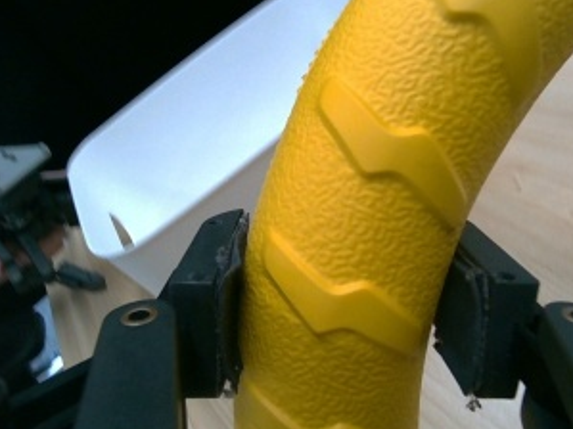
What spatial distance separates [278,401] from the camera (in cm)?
7.5

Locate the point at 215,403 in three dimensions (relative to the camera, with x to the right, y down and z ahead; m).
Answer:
(-0.053, 0.143, 0.313)

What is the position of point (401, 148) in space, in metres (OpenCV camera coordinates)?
(0.018, -0.010, 0.064)

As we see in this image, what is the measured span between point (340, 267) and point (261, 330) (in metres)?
0.020

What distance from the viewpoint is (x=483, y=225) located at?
0.307 meters

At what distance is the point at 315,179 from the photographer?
6.9cm

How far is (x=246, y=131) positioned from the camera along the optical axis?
40.6 centimetres

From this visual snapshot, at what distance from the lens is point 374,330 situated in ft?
0.226

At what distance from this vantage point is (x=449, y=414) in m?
0.237

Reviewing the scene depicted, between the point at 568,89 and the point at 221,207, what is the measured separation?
322 mm

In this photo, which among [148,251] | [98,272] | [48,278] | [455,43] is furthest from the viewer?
[98,272]

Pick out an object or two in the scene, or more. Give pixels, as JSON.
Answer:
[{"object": "ring", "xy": [372, 209]}]

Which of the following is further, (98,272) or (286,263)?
(98,272)

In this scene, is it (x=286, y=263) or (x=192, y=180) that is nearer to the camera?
(x=286, y=263)

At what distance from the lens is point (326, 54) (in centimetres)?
7.2

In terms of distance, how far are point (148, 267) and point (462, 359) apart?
19.8 cm

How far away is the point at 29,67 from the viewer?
1.158 metres

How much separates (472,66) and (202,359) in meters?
0.066
